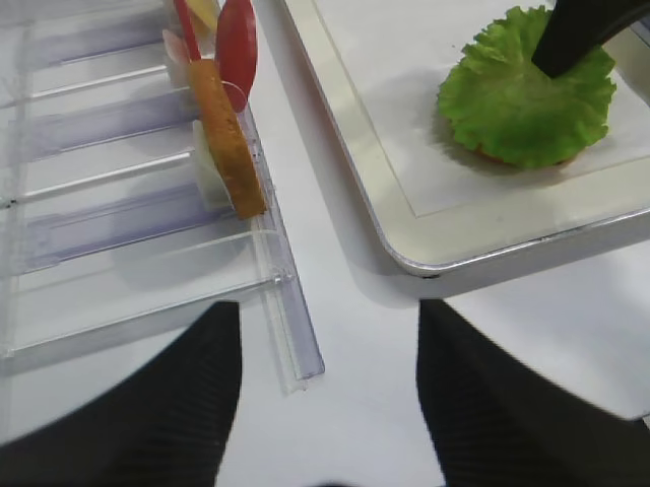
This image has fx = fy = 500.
Find the distance between the point at (243, 85) and the worktop seen at (345, 335). [cm] Return JSON.
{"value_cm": 16.2}
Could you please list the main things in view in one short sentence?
There is a clear slotted rack holding red and orange-brown pieces, a pale tray with a frilly green leaf on it, a white surface, and dark gripper fingers.
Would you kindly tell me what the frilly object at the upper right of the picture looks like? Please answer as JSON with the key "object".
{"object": "green lettuce leaf"}
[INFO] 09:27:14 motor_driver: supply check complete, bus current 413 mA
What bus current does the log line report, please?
413 mA
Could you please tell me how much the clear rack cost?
Sorry, the photo can't tell me that.
What is the depth value of the point at (622, 217) in cm? Return JSON.
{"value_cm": 29.1}
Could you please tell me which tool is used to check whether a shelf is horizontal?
A spirit level
Which is at less depth: the worktop seen at (345, 335) or the point at (17, 66)? Return JSON.
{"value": "worktop seen at (345, 335)"}
